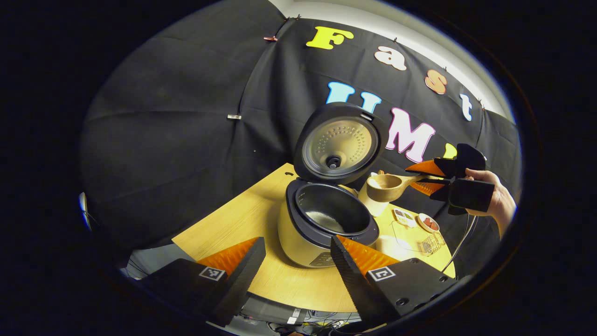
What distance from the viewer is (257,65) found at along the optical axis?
2.358ft

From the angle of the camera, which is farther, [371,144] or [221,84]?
[221,84]

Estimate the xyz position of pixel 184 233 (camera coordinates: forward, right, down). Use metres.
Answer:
(0.264, -0.290, 0.180)

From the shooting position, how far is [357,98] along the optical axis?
2.430ft

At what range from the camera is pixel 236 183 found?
3.254ft

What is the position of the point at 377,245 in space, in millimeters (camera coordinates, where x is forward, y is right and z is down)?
(410, 280, 298)

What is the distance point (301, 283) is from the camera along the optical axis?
0.817 feet

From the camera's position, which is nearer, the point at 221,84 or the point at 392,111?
the point at 221,84

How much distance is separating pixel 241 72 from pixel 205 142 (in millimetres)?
521

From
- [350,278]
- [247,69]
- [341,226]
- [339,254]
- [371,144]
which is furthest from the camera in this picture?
[247,69]

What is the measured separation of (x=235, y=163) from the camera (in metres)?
0.949

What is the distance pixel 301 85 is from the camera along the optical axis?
2.565 feet

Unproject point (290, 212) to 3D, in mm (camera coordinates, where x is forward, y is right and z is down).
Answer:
(291, -16, 96)

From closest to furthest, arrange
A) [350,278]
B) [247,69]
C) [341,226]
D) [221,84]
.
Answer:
[350,278] → [341,226] → [221,84] → [247,69]

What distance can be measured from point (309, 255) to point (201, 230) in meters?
0.278

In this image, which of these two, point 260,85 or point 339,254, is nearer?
point 339,254

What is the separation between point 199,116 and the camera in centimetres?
58.2

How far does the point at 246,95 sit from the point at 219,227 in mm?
866

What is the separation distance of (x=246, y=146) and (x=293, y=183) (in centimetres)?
67.0

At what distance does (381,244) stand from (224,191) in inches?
40.22

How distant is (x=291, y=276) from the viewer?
0.263 meters

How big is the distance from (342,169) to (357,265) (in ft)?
1.194

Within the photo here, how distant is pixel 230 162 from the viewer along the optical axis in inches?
36.83
